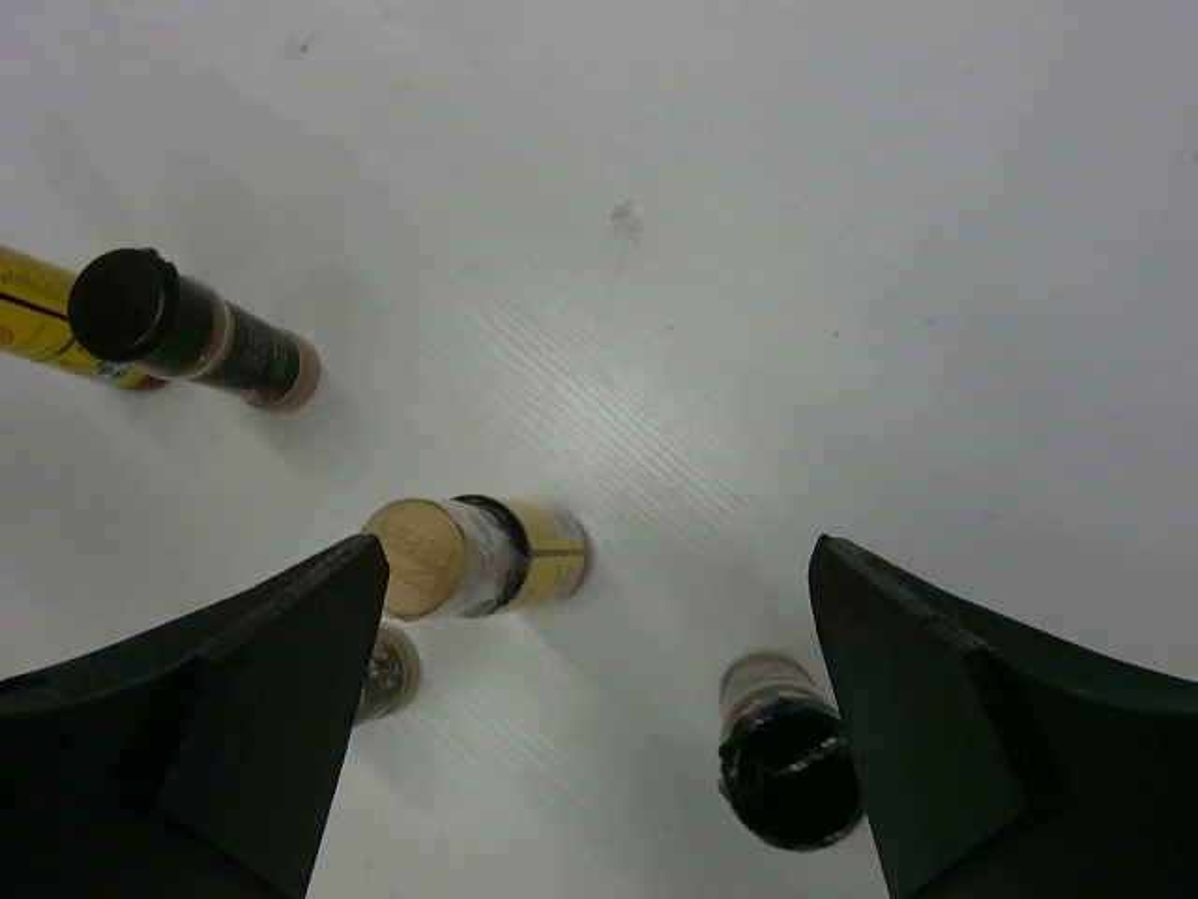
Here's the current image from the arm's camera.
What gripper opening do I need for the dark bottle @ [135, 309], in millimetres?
Around 35 mm

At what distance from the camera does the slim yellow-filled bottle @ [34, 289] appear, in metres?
Around 0.280 m

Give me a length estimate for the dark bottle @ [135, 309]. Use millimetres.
Around 106 mm

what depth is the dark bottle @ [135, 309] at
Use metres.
Around 0.246 m

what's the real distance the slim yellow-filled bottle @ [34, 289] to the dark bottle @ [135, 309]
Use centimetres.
Around 7.1 cm

